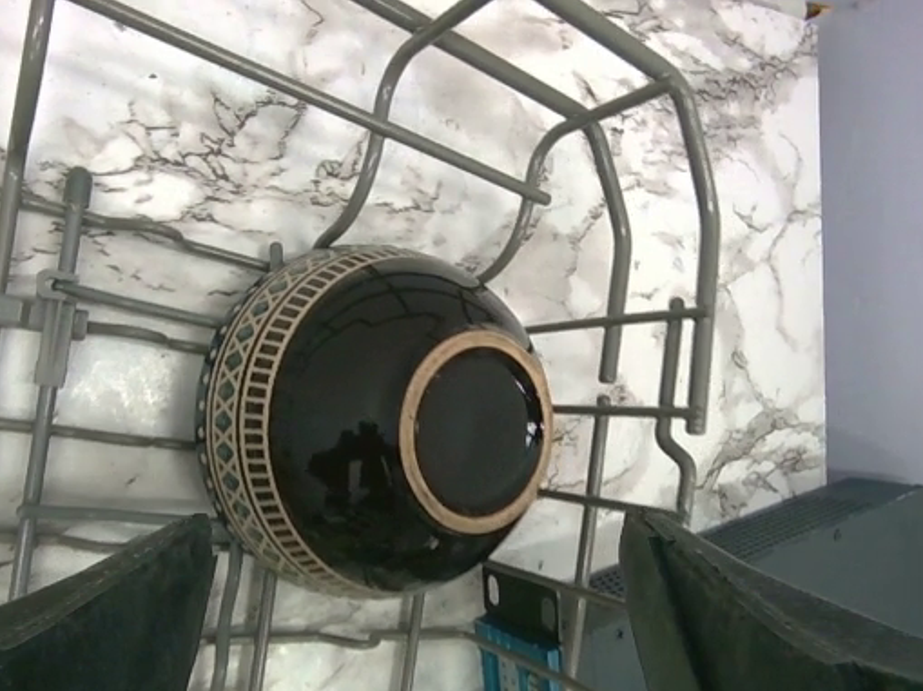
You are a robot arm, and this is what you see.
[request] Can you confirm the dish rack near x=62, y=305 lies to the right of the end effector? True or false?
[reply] false
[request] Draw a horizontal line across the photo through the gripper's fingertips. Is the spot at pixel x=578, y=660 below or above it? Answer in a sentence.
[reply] The spot at pixel x=578, y=660 appears below the gripper's fingertips in the photo.
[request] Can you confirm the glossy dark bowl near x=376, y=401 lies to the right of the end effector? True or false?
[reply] false
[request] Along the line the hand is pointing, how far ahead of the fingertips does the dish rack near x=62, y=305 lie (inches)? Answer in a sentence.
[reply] The gripper's remaining advance to be level with the dish rack near x=62, y=305 is 2.5 inches.
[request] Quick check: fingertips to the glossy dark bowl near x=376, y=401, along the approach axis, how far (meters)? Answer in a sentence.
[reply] The approach depth from the fingertips to the glossy dark bowl near x=376, y=401 is about 0.039 meters.
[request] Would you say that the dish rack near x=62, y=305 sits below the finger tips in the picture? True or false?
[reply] False.
